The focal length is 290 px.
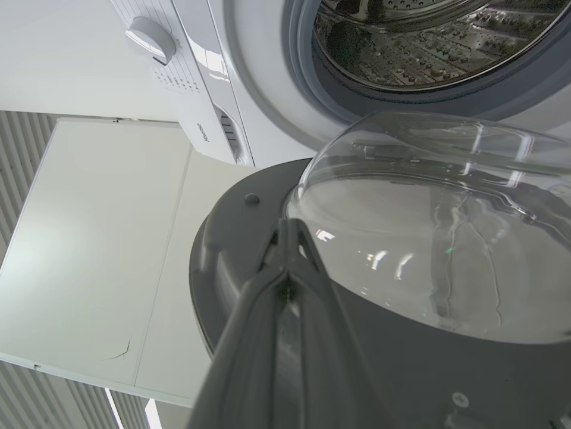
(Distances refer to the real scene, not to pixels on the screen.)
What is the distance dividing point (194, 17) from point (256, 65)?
0.258 feet

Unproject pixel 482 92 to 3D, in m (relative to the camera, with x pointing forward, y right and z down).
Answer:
(0.420, 0.285, -0.177)

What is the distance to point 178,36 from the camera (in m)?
0.331

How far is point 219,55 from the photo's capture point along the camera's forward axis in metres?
0.342

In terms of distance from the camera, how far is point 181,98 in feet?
1.402

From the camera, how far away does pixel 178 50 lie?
351 mm

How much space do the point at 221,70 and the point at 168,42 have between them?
67mm

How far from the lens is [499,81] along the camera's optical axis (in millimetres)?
414

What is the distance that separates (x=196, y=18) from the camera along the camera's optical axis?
0.304m

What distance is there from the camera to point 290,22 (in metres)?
0.301

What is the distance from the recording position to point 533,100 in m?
0.363

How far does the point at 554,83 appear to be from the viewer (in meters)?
0.335

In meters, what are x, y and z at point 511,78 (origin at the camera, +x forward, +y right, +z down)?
(0.389, 0.306, -0.184)

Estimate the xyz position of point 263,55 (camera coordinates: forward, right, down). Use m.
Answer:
(0.321, -0.024, -0.174)
